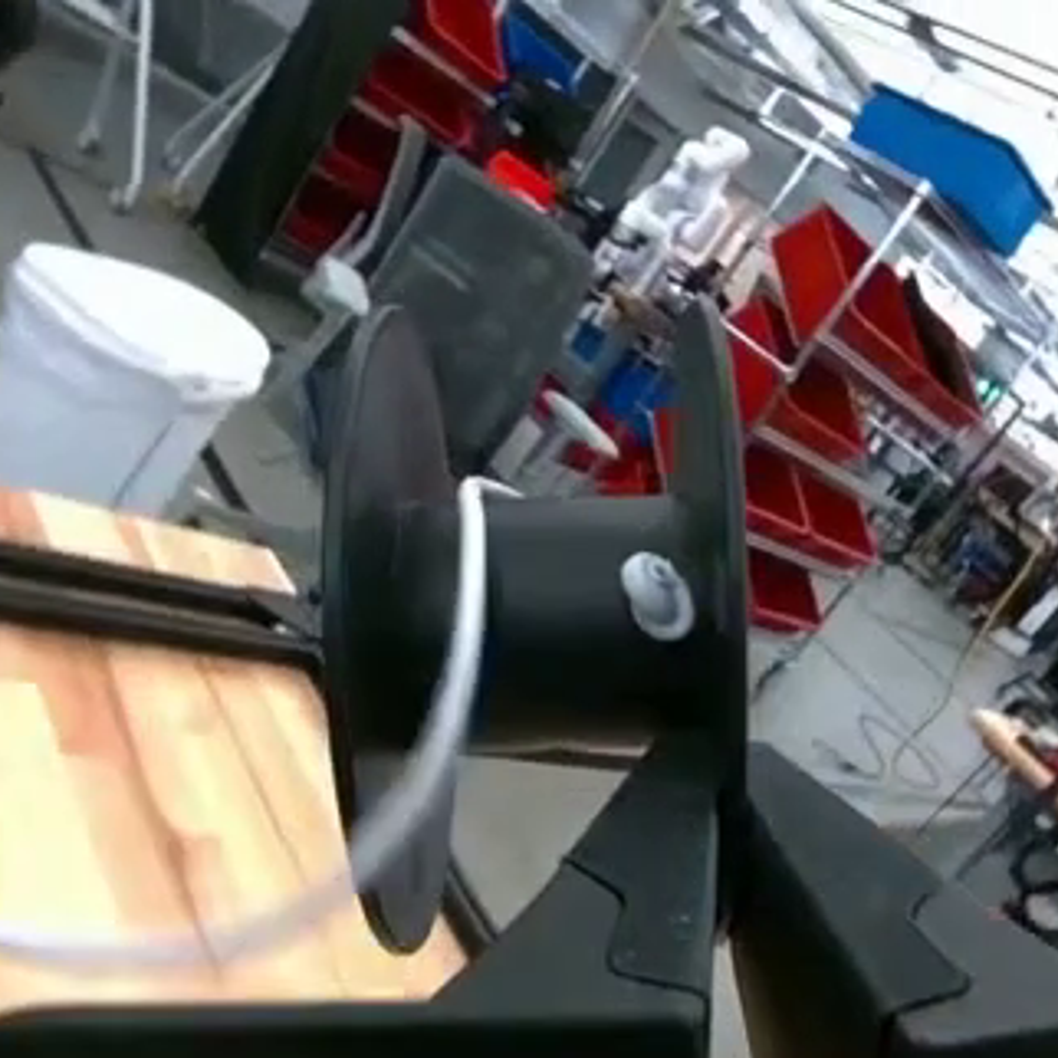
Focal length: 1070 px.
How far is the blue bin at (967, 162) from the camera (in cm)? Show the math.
Actual size: about 62.2 cm
Edge pixels: (871, 95), (1034, 223)
Size in the image = sqrt((1034 - 871)^2 + (223 - 95)^2) = 207 px
Distance = focal length * actual size / size in the image = 1070 * 62.2 / 207 = 321.5 cm
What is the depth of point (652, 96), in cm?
528.6
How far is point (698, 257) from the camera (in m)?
3.578
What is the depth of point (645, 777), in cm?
9.2
